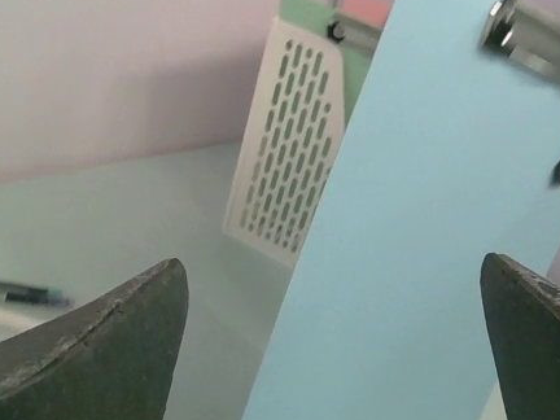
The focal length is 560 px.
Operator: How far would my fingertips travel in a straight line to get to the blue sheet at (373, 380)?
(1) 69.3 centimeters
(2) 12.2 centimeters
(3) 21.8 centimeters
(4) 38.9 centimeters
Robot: (3) 21.8 centimeters
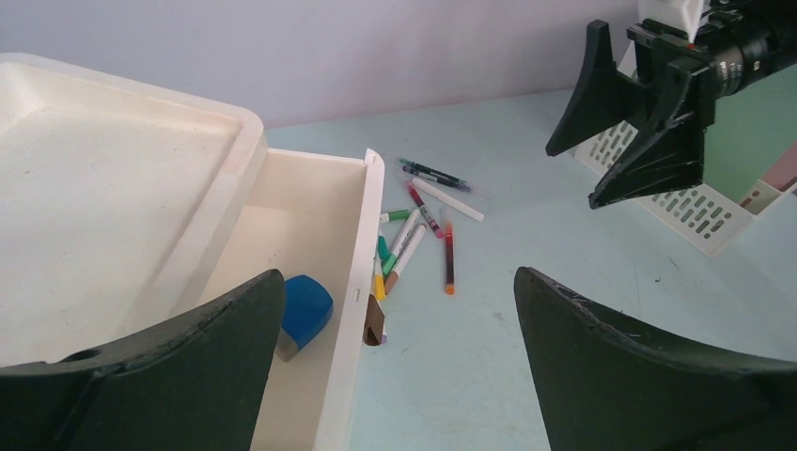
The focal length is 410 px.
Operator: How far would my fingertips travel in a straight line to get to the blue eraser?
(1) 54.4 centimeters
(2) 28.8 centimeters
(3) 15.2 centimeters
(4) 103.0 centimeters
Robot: (3) 15.2 centimeters
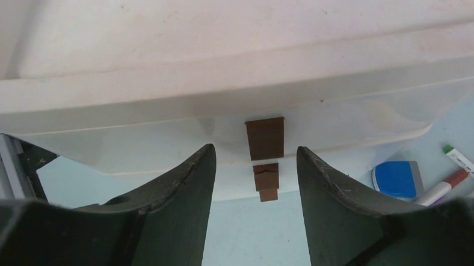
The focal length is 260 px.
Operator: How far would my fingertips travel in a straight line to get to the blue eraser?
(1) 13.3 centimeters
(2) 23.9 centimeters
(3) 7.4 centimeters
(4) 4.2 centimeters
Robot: (2) 23.9 centimeters
